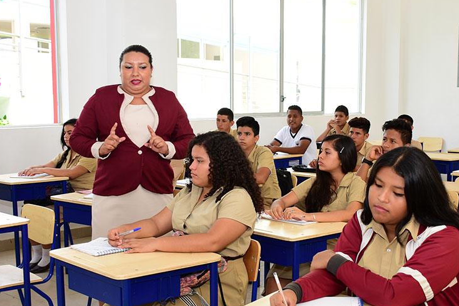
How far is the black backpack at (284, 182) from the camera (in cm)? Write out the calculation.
Endpoints: (280, 169), (286, 194)
Physical span ≈ 21.1 cm
Apparent span = √((286 - 280)² + (194 - 169)²) = 26 px
Focal length ≈ 640 px
Depth = focal length · physical span / apparent span = 640 · 21.1 / 26 = 519.4 cm
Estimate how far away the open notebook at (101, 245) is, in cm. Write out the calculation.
Endpoints: (70, 247), (126, 249)
Physical span ≈ 22.7 cm
Apparent span = √((126 - 70)² + (249 - 247)²) = 56 px
Depth = focal length · physical span / apparent span = 640 · 22.7 / 56 = 259.4 cm
